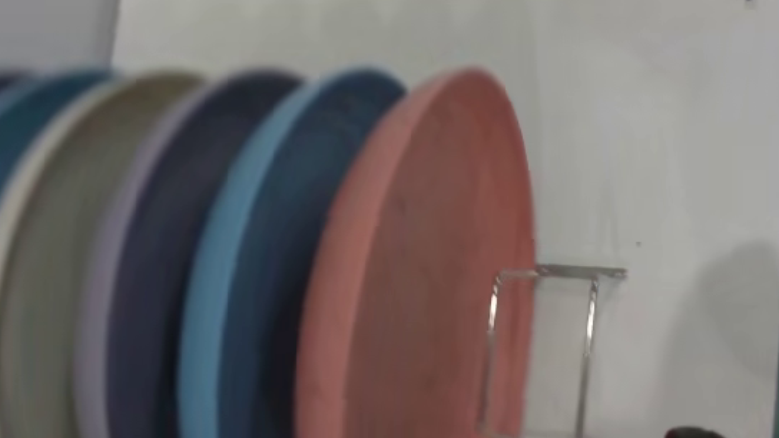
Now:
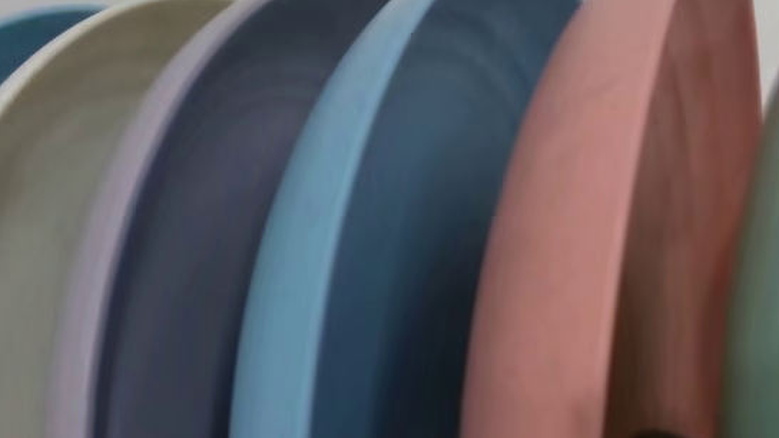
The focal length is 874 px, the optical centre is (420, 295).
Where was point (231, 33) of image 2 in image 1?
[187, 119]
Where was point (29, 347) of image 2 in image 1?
[49, 293]
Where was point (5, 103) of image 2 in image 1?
[50, 149]
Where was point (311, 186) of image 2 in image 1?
[229, 215]
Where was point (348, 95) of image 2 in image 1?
[251, 167]
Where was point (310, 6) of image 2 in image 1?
[234, 95]
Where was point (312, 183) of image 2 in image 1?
[230, 213]
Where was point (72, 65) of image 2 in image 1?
[86, 123]
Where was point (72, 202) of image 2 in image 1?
[78, 205]
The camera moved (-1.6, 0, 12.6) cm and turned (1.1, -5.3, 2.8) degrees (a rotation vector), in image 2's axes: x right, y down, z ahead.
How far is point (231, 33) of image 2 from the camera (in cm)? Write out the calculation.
In image 1: (187, 119)
Lens distortion: small
Without the rotation = (187, 119) rotated by (-1.1, 5.3, -2.8) degrees = (265, 149)
Parallax in y = 149 - 33 = 116 px
Pixels from centre = 149 - 295 = -146 px
Depth = (focal length * move down - pixels from centre * move ahead) / parallax = (874 * 0 - (-146) * 12.6) / 116 = (0 - (-1839.6)) / 116 = 1839.6 / 116 = 15.9 cm
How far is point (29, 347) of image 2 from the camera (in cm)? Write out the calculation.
In image 1: (49, 293)
Lens distortion: small
Without the rotation = (49, 293) rotated by (-1.1, 5.3, -2.8) degrees = (142, 325)
Parallax in x = 142 - 29 = 113 px
Pixels from centre = 142 - 420 = -278 px
Depth = (focal length * move right - pixels from centre * move ahead) / parallax = (874 * (-1.6) - (-278) * 12.6) / 113 = (-1398.4 - (-3502.8)) / 113 = 2104.4 / 113 = 18.6 cm
